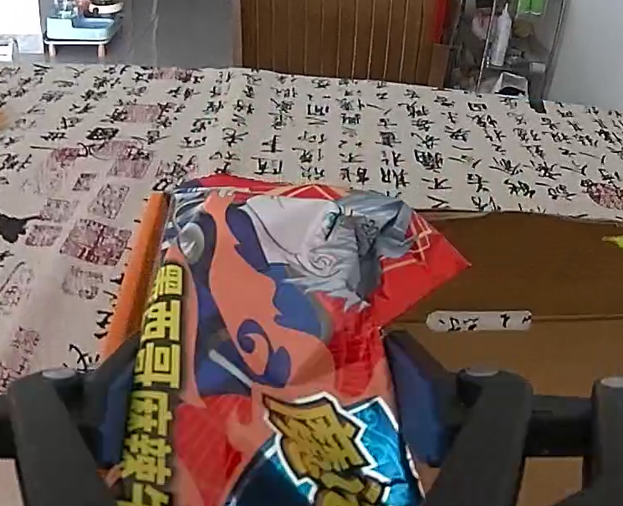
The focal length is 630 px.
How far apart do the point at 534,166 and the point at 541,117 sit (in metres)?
0.10

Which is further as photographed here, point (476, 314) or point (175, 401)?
point (476, 314)

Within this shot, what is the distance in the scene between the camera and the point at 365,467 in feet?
0.39

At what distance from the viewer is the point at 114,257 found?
1.079 feet

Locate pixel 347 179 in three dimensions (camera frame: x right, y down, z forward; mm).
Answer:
(24, -49, 419)

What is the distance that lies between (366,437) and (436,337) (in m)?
0.19

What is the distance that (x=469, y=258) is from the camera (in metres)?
0.29

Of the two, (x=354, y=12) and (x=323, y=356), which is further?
(x=354, y=12)

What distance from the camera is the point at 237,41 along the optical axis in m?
1.00

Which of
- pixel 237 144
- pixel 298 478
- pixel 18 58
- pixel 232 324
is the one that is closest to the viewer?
pixel 298 478

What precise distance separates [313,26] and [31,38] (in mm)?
1933

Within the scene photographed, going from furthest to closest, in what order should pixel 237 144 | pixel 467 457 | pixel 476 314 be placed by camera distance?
1. pixel 237 144
2. pixel 476 314
3. pixel 467 457

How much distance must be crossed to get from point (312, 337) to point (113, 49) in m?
2.71

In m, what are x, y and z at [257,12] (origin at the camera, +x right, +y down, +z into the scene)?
(-0.087, -0.396, 0.977)

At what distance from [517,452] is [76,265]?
0.29 meters

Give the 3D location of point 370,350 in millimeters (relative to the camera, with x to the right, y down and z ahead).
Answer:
(13, 21, 136)

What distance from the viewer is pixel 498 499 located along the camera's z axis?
68 mm

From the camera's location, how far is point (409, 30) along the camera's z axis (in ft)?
3.52

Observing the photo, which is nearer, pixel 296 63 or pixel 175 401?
pixel 175 401

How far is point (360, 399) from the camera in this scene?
12.8 cm

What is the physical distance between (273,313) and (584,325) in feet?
0.79

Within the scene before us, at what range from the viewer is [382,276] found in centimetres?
15.3

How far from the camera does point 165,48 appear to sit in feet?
8.50
